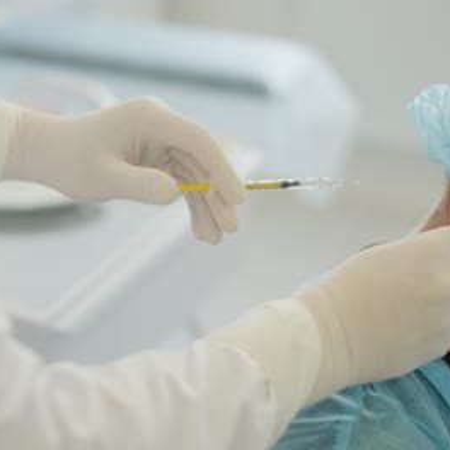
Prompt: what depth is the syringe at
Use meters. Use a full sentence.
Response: The z-distance from the camera to the syringe is 1.05 m.

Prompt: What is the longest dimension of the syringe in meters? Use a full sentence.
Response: Measured end to end, the syringe is approximately 0.13 m.

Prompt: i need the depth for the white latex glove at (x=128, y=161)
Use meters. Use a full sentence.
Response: The picture puts the white latex glove at (x=128, y=161) at a depth of 1.07 m.

